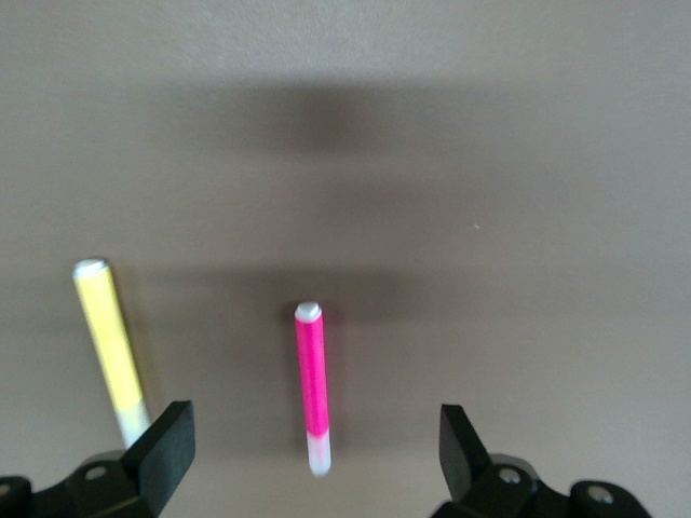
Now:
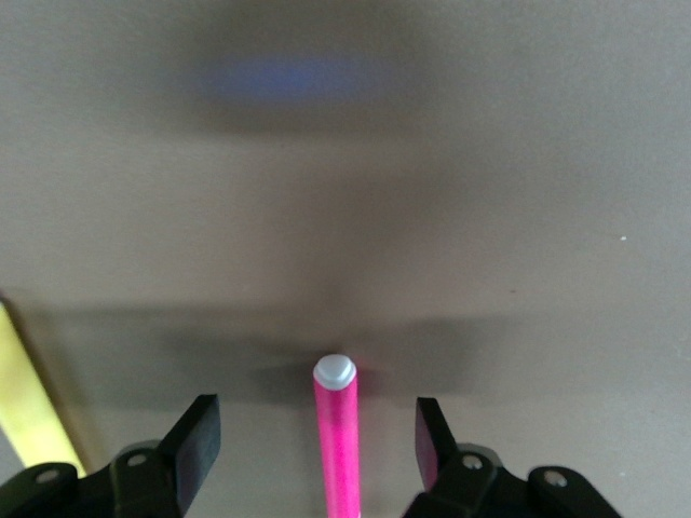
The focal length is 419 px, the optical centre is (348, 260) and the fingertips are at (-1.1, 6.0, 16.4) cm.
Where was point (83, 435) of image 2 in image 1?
[144, 366]
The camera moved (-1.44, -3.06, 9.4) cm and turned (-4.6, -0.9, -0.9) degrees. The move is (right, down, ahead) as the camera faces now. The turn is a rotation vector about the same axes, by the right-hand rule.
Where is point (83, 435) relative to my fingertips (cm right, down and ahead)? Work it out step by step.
In image 1: (144, 366)
Lens distortion: small
Corrected for the turn = (144, 366) rotated by (4.6, 0.9, 0.9) degrees = (154, 327)
Disparity in y = 327 - 435 = -108 px
Pixels from centre = 327 - 260 = 67 px
Depth = (focal length × move down - pixels from centre × move ahead) / disparity = (419 × (-3.06) - 67 × 9.4) / (-108) = (-1282.14 - 629.8) / (-108) = -1911.94 / (-108) = 17.7 cm
Right of the camera ≈ -11.3 cm
Down from the camera ≈ 7.5 cm
Offset = (right, down, depth) - fingertips = (-11.3, 7.5, 17.7) - (-1.1, 6.0, 16.4) = (-10.2, 1.5, 1.3) cm
Between the fingers? no
